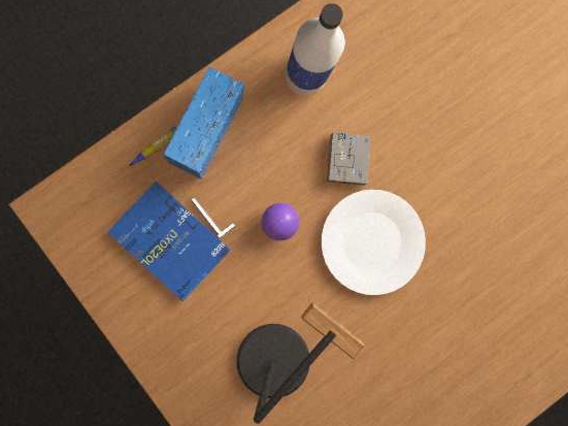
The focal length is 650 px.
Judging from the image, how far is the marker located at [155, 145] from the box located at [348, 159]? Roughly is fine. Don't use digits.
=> Three hundred forty-two millimetres
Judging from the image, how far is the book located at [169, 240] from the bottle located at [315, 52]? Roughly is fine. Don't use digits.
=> Four hundred eleven millimetres
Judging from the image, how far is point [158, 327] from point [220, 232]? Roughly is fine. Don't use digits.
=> One hundred ninety-eight millimetres
